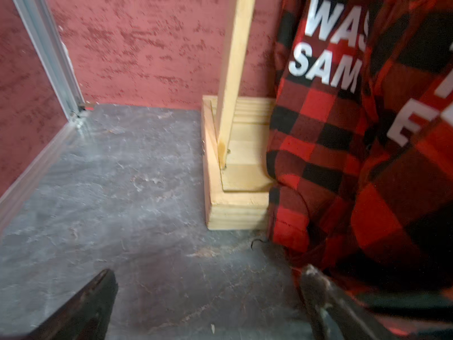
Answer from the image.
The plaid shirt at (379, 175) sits 6 inches from the camera.
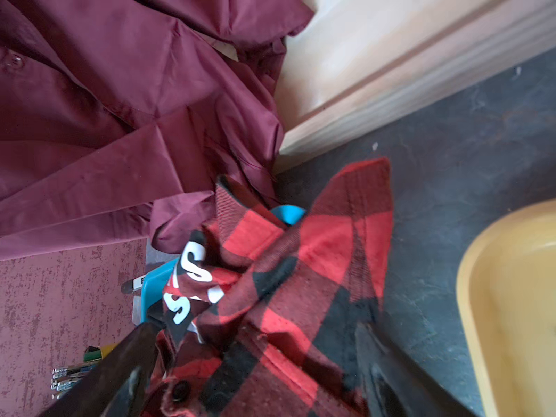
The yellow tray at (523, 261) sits 6 inches from the camera.
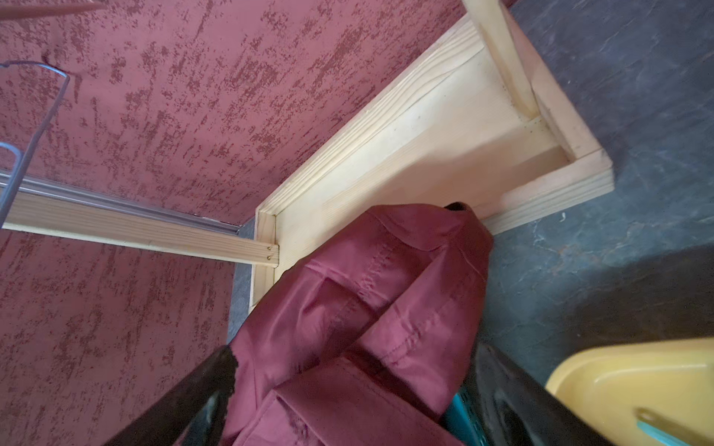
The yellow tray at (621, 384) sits 7 inches from the camera.
